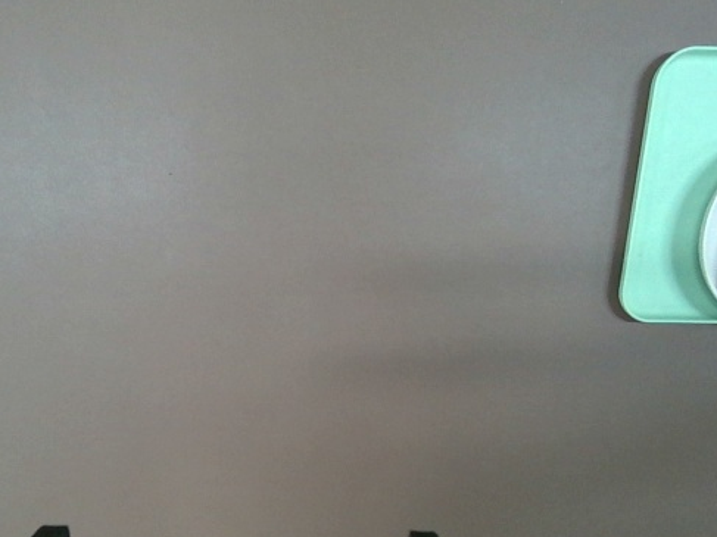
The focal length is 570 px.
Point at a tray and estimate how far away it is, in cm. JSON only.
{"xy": [669, 181], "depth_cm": 57.2}
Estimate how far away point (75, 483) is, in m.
0.63
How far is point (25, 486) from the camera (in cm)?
63.2
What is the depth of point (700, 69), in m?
0.55
